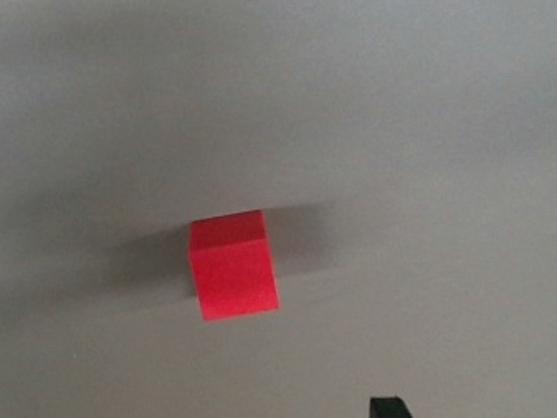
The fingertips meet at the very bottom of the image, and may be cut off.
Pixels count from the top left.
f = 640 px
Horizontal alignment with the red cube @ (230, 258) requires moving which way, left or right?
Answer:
I'm going with right.
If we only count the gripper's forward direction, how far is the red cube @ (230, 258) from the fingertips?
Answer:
It's 11.7 centimetres.
